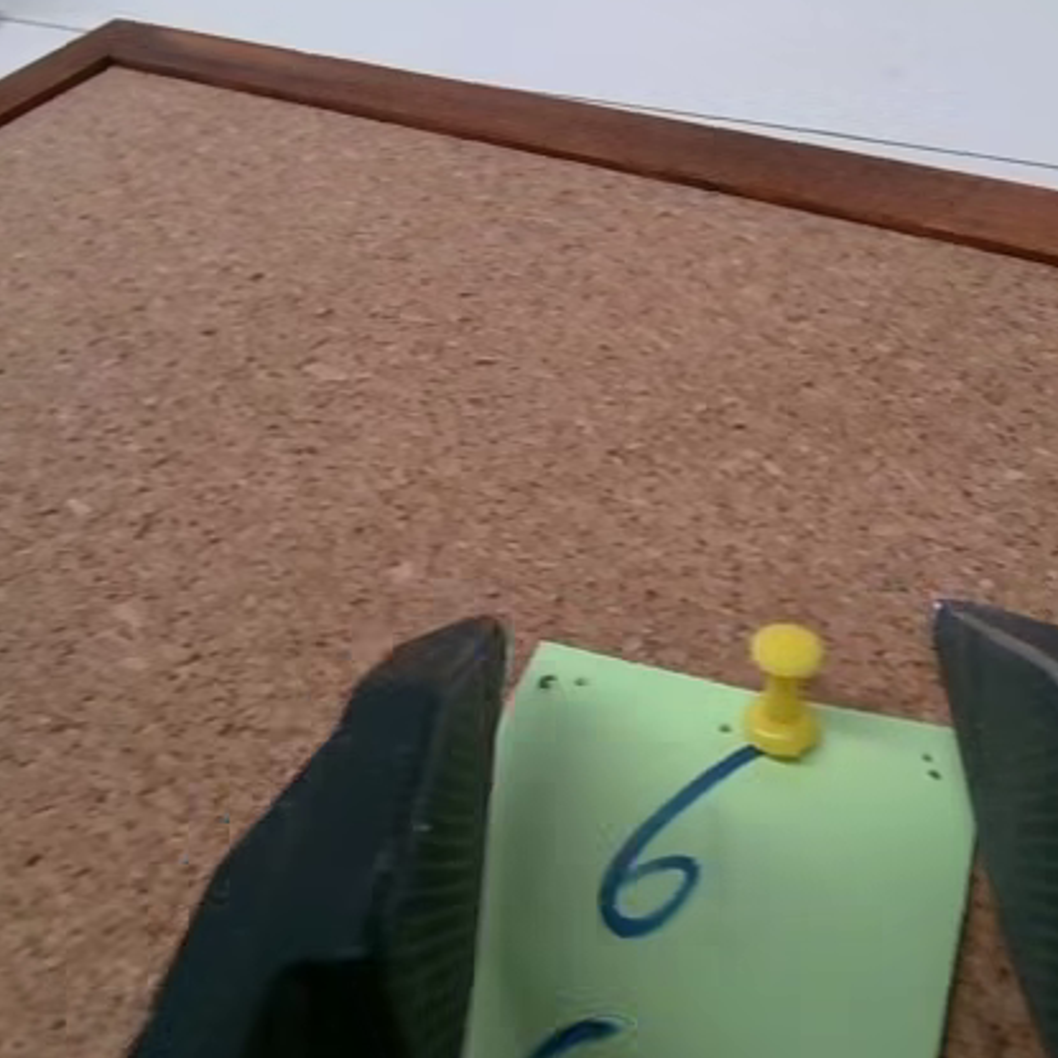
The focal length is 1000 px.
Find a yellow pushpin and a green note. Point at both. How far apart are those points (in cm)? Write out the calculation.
Yellow pushpin: pixel (783, 687), depth ≈ 10.0 cm
Green note: pixel (712, 908), depth ≈ 9.5 cm
Offset across the image ≈ 2.2 cm
Depth offset = 10.0 − 9.5 = 0.5 cm
Distance = √(offset across the image² + depth offset²) = √(2.2² + 0.5²) = 2.3 cm
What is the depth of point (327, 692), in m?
0.117
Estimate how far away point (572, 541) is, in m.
0.129
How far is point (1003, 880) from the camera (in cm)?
9.0
